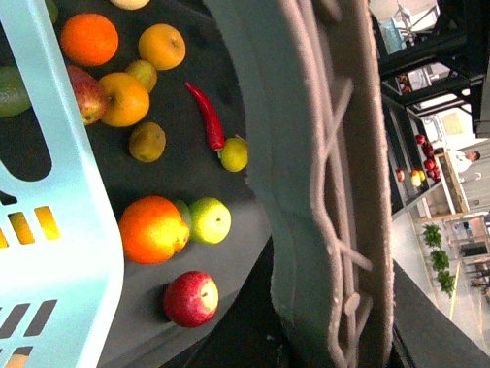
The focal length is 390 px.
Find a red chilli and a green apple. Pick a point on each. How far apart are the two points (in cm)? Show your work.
Red chilli: at (213, 124), depth ≈ 78.9 cm
Green apple: at (211, 217), depth ≈ 64.5 cm
Offset in the image plane ≈ 16.2 cm
Depth offset = 78.9 − 64.5 = 14.4 cm
Total distance = √(offset in the image plane² + depth offset²) = √(16.2² + 14.4²) = 21.7 cm
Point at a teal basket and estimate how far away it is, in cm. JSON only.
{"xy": [45, 295], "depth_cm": 23.2}
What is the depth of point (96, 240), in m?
0.240
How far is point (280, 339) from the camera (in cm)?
6.2
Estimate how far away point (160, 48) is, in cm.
66.3
